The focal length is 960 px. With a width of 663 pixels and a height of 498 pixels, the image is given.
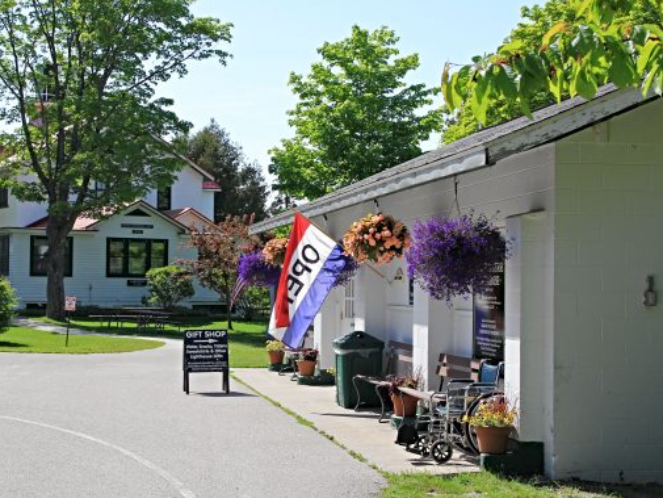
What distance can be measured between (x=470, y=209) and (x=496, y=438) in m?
3.21

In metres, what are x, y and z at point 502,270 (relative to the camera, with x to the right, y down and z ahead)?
(2.00, 0.25, 11.37)

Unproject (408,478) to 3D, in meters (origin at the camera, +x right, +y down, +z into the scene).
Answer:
(0.76, 2.24, 9.41)

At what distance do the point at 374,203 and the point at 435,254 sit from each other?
16.4 feet

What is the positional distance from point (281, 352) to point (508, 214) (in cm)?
1120

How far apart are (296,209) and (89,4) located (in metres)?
22.7

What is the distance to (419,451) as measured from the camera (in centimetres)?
1091

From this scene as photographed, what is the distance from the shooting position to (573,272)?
947 cm

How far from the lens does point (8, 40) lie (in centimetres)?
3877

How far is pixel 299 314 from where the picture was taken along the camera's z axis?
13.7 m

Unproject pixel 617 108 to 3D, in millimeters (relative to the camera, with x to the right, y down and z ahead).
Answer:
(2604, -1278, 8837)

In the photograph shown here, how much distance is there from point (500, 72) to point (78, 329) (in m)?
32.2

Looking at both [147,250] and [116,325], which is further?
[147,250]

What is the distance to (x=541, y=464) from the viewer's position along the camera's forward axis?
31.5 ft

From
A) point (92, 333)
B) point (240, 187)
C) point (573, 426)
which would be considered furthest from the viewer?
point (240, 187)

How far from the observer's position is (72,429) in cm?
1255

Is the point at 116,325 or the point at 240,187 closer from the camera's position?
the point at 116,325

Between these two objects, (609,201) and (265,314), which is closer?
(609,201)

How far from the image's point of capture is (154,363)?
23.4 metres

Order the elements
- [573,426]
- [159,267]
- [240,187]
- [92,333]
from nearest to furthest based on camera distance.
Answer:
[573,426]
[92,333]
[159,267]
[240,187]

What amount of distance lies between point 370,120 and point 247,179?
3326 cm

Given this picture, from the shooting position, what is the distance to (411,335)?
15.0m

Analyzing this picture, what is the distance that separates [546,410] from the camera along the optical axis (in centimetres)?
957
